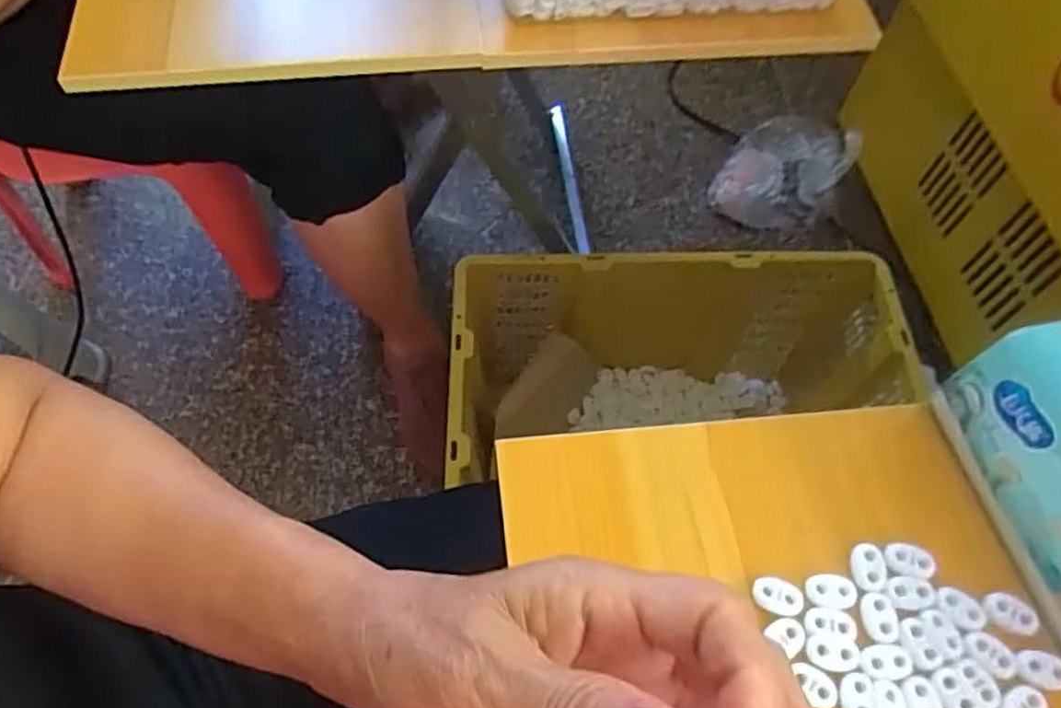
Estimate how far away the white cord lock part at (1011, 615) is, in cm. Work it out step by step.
Edges: (983, 597), (1039, 632)
True size ≈ 3.1 cm
Size in the image = √((1039 − 983)² + (632 − 597)²) = 66 px
Focal length ≈ 710 px
Depth = focal length × true size / size in the image = 710 × 3.1 / 66 = 33.3 cm
